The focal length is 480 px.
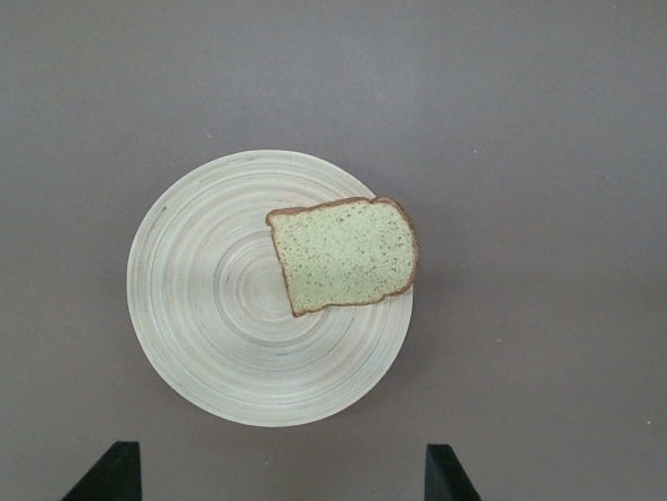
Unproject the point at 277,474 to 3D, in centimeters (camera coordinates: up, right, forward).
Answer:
(-27.4, -6.9, 57.5)

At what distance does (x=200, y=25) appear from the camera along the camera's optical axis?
0.494 metres

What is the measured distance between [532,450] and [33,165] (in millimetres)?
655

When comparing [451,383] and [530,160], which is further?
[451,383]

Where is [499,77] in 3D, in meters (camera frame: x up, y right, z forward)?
(0.176, 0.169, 0.507)

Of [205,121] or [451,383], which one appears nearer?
[205,121]

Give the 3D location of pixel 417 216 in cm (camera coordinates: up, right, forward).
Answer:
(3.7, 9.0, 53.0)

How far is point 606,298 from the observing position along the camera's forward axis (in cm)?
53.9

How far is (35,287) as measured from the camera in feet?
1.750

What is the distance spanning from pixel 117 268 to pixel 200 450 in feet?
0.787

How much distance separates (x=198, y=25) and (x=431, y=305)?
0.386m

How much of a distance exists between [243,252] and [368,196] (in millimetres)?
149

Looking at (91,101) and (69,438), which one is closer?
(91,101)

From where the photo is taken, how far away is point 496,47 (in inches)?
19.77

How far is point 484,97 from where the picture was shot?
510 millimetres

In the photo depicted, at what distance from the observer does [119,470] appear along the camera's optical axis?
0.130 m

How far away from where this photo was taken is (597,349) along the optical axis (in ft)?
1.799

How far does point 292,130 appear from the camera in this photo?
1.690 ft

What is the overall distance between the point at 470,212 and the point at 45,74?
1.548 feet

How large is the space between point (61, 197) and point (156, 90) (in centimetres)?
15.8

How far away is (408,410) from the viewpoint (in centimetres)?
56.5
